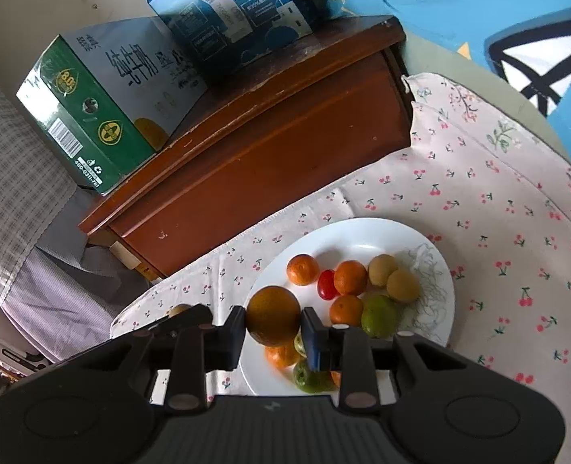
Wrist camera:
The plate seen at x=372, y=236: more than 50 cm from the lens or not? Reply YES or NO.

NO

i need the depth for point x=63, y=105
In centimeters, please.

25.4 cm

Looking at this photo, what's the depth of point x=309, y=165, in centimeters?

36.9 cm

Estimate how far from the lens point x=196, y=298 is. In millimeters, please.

383 mm

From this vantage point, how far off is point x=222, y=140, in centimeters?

32.8 cm

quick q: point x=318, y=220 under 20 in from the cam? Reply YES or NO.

YES

